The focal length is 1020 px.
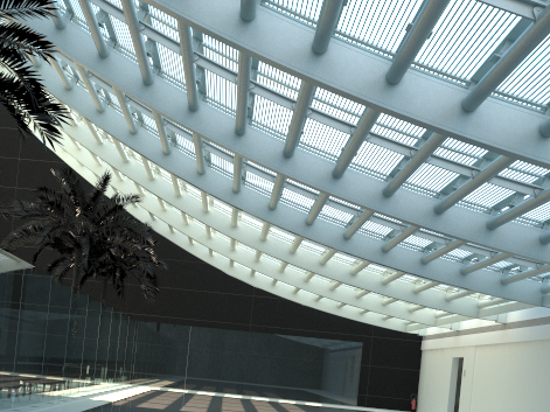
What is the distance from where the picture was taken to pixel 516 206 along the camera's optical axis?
16932mm

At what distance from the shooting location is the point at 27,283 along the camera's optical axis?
18231 mm

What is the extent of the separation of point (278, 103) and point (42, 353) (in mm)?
7844

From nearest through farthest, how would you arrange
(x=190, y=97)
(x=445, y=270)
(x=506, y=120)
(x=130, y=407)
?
(x=506, y=120), (x=190, y=97), (x=130, y=407), (x=445, y=270)

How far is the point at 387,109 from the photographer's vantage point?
1273cm

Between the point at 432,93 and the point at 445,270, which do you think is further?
the point at 445,270

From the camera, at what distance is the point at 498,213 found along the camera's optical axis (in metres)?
18.9

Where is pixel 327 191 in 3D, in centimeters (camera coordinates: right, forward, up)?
(93, 1871, 23)

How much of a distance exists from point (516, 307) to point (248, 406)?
8896mm

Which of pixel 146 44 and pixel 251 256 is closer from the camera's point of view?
pixel 146 44

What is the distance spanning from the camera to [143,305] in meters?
42.9

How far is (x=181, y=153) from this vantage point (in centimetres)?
2488

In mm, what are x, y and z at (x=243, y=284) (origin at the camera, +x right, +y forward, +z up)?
(-1325, 43229, -3304)

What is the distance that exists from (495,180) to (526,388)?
541 inches

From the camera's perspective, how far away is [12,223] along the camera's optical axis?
142ft

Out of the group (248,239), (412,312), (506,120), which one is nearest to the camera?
(506,120)

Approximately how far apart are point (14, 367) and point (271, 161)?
5.91 meters

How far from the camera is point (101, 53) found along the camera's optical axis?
61.1 ft

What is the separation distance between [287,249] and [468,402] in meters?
8.57

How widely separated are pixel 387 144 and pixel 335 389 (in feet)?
88.2

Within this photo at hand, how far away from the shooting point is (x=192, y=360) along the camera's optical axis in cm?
4133

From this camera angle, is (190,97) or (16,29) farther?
(190,97)

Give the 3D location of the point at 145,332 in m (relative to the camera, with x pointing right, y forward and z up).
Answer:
(-5.30, 41.41, -5.14)
